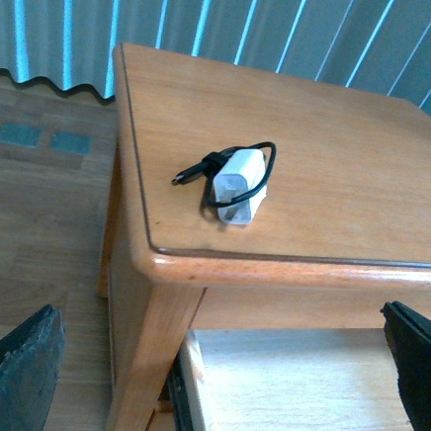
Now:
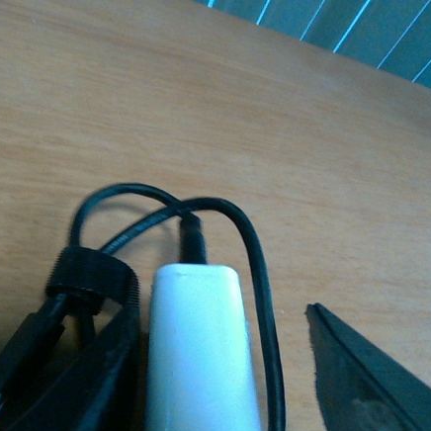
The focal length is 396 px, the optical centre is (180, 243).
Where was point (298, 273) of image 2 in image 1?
[301, 178]
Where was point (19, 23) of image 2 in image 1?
[149, 85]
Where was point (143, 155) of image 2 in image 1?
[222, 136]
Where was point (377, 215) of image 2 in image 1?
[349, 161]
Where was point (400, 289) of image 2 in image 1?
[358, 188]
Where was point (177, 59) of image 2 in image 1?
[228, 96]
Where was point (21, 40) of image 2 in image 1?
[153, 93]
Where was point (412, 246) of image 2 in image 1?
[370, 174]
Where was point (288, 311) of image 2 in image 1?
[296, 189]
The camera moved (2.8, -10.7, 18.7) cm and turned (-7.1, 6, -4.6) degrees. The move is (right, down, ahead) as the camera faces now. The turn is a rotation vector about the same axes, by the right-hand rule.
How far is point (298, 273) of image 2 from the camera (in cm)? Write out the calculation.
Same point in image 1: (301, 178)
Lens distortion: small
Corrected for the turn = (301, 178) rotated by (7.1, -6, 4.6) degrees = (266, 137)
Shift in y = 137 - 273 = -136 px
Pixels from centre = 137 - 243 = -106 px
Depth = (focal length · move down - pixels from centre · move ahead) / shift = (396 · (-10.7) - (-106) · 18.7) / (-136) = (-4237.2 - (-1982.2)) / (-136) = -2255 / (-136) = 16.6 cm
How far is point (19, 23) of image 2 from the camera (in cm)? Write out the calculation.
Same point in image 1: (149, 85)
Lens distortion: small
Corrected for the turn = (149, 85) rotated by (7.1, -6, 4.6) degrees = (119, 18)
Shift in x = 119 - 19 = 100 px
Pixels from centre = 119 - 180 = -61 px
Depth = (focal length · move right - pixels from centre · move ahead) / shift = (396 · 2.8 - (-61) · 18.7) / 100 = (1108.8 - (-1140.7)) / 100 = 2249.5 / 100 = 22.5 cm
